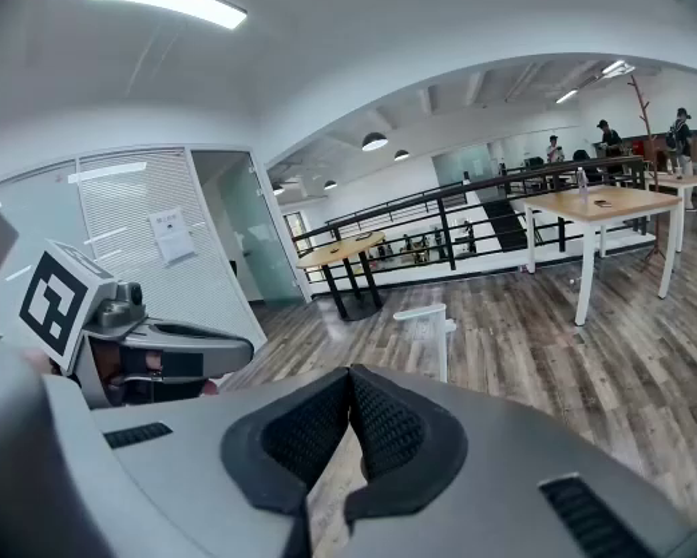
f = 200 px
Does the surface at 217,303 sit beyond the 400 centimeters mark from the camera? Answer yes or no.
no
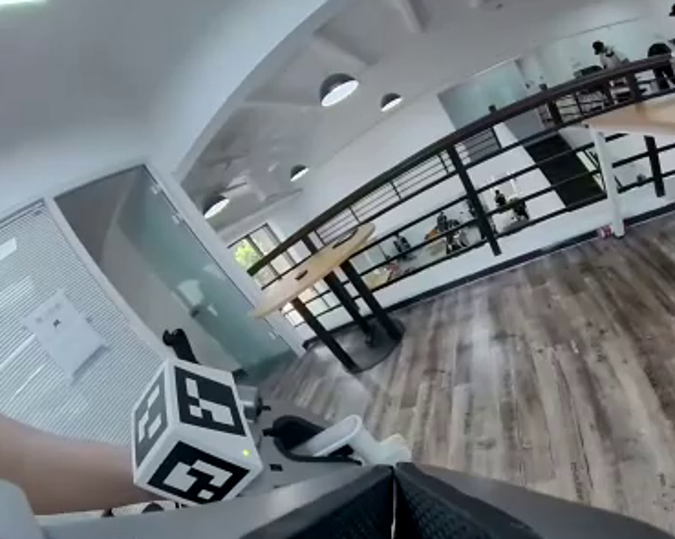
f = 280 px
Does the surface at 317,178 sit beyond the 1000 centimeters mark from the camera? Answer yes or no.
no
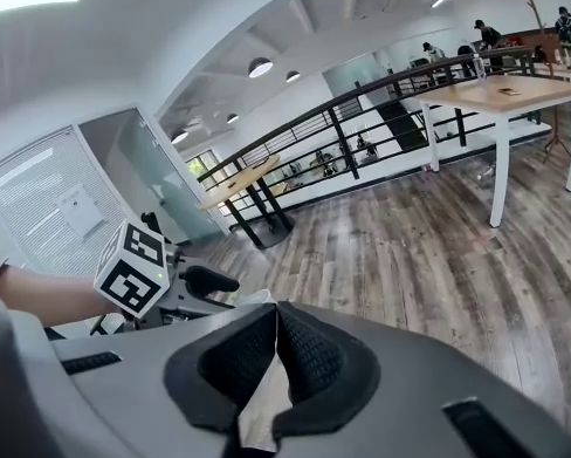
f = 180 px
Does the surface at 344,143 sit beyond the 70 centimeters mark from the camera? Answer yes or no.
yes
